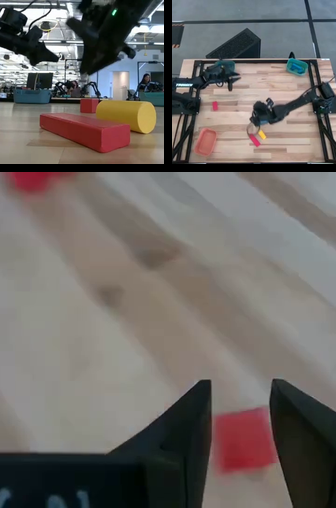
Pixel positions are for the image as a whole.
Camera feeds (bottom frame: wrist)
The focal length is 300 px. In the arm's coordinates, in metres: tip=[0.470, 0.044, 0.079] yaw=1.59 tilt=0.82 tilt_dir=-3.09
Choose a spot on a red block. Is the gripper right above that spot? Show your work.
Red block: pixel (242, 438)
Spot straight below the gripper: (235, 431)
Offset right in the picture ≈ 0.004 m
Offset up in the picture ≈ -0.004 m
Picture right, in the arm's axes = (cos(yaw), sin(yaw)) = (cos(1.59), sin(1.59)) = (-0.019, 1.000)
Picture up, in the arm's axes = (-sin(yaw), cos(yaw)) = (-1.000, -0.019)
Move = offset right × picture right + offset up × picture up = 0.004 × (-0.019, 1.000) + (-0.004) × (-1.000, -0.019) = (0.004, 0.004) m
Goal = tip + move = (0.470, 0.044) + (0.004, 0.004) = (0.474, 0.048) m
Length of the move = √(0.004² + 0.004²) = 0.006 m
Lined up (within 0.02 m)? 0.006 < 0.02, so yes
